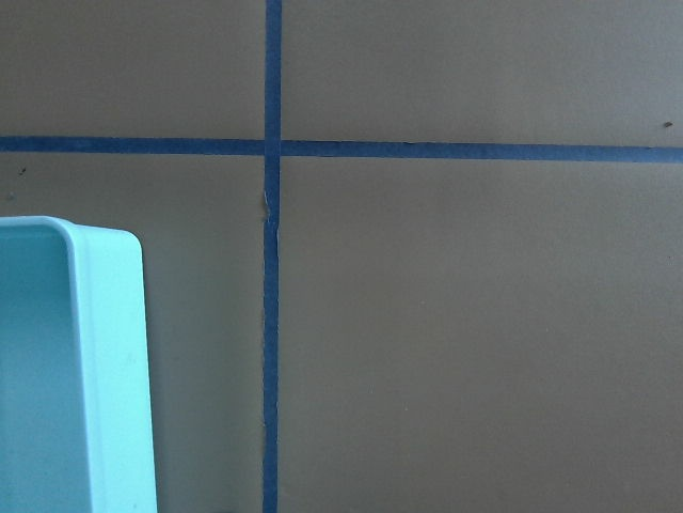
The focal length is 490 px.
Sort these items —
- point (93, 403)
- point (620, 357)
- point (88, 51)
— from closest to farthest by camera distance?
point (93, 403) → point (88, 51) → point (620, 357)

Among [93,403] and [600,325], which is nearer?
[93,403]

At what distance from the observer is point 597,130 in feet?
1.075

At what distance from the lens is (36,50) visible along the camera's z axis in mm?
316

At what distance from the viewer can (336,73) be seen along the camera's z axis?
321 millimetres

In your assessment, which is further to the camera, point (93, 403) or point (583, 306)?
point (583, 306)

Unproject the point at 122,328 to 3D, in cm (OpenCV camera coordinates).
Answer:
(-12.6, 4.2, 28.1)

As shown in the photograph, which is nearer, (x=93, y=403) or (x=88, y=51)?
(x=93, y=403)

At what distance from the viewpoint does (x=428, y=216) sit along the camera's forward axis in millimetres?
329

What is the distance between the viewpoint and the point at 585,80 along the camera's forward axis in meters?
0.325

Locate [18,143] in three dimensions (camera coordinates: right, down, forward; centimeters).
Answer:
(-21.0, -7.2, 31.9)

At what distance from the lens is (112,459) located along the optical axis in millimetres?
258

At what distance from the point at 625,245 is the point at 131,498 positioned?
0.350 metres

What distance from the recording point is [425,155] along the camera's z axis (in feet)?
1.069

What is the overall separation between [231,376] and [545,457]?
0.224 meters

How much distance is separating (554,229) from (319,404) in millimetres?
197

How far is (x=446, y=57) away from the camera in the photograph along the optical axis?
322mm

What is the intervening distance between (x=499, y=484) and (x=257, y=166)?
27.3 cm

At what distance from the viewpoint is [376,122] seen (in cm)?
32.4

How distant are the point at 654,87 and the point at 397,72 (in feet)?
0.564

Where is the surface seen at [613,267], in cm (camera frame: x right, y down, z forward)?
(18.3, 0.9, 33.4)

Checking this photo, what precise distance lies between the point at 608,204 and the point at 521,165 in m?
0.065

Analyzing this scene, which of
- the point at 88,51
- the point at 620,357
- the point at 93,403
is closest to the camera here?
the point at 93,403
